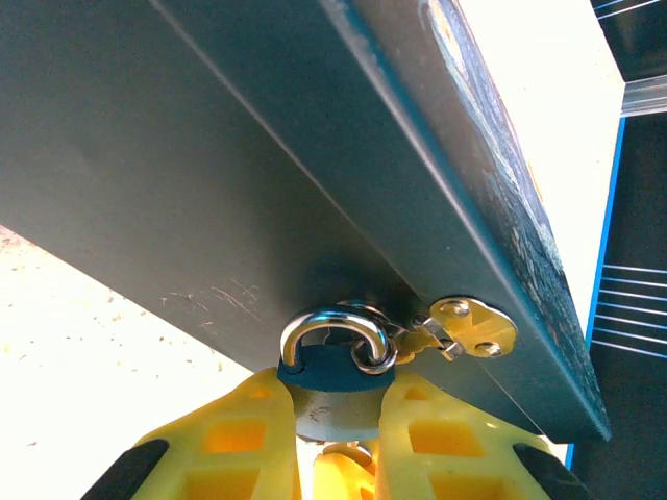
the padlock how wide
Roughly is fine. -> About 24 mm.
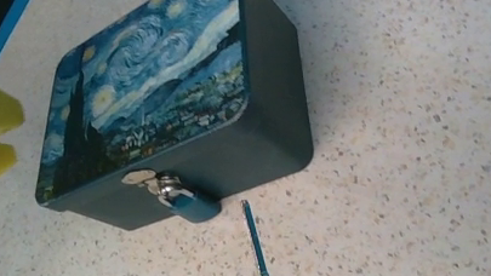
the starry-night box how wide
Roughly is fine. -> About 205 mm.
